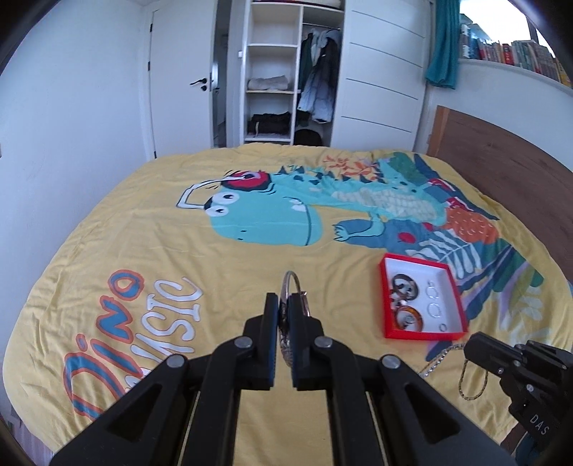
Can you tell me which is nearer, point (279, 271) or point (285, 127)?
point (279, 271)

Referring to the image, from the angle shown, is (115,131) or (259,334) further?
(115,131)

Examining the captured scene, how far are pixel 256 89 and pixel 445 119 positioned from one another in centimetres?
136.0

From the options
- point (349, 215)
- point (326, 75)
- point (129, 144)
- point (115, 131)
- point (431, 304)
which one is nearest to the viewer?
point (431, 304)

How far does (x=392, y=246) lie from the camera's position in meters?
0.559

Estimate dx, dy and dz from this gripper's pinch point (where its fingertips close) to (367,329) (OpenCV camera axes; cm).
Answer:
(16.0, 13.3, 24.4)

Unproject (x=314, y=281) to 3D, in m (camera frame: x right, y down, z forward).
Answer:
(0.067, 0.084, 0.464)

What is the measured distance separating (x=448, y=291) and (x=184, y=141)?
2131mm

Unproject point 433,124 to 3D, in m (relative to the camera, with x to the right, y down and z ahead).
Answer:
(1.088, -0.850, 1.153)

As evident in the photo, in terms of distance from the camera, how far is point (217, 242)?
21.04 inches

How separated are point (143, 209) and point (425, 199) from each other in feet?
3.608

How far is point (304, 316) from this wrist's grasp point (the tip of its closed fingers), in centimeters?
3.5

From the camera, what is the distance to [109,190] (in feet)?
4.676

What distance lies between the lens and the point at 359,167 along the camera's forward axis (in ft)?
3.322

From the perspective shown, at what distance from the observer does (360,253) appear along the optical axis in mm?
528

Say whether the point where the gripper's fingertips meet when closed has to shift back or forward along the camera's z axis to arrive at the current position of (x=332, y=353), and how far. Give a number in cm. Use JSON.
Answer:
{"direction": "back", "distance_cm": 6.0}

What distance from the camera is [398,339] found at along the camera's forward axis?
35.3 centimetres

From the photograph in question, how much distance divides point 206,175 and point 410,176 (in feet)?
3.211

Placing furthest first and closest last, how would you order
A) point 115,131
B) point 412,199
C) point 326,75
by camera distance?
point 115,131 > point 326,75 > point 412,199

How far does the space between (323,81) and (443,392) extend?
1.723m

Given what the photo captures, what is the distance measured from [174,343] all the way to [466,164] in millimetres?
1589

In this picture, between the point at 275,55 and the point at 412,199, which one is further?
the point at 275,55

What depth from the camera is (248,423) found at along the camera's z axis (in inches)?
9.24

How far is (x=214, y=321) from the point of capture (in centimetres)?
37.2

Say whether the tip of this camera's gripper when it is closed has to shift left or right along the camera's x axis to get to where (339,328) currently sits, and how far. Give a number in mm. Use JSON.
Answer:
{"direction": "right", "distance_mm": 105}

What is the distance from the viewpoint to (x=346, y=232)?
1.962 ft

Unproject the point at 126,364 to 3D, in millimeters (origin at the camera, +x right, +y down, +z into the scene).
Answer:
(-268, 210, 260)
